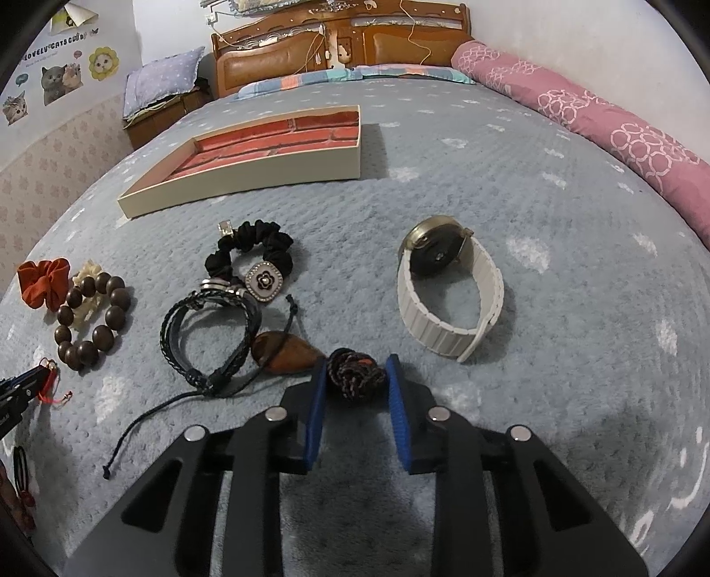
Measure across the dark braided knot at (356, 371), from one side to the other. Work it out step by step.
Real size ≈ 2.2 cm
Opposite edges: (338, 393), (370, 355)
Size in pixels = √((370 - 338)² + (393 - 355)²) = 50 px
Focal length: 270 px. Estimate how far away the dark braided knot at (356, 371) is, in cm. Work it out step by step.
Distance from the camera = focal length × real size / size in pixels = 270 × 2.2 / 50 = 11.9 cm
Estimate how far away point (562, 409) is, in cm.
9.2
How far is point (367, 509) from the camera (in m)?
0.080
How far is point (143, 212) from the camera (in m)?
0.272
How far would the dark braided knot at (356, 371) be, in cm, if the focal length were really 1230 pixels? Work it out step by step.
Distance from the camera = focal length × real size / size in pixels = 1230 × 2.2 / 50 = 54.1 cm
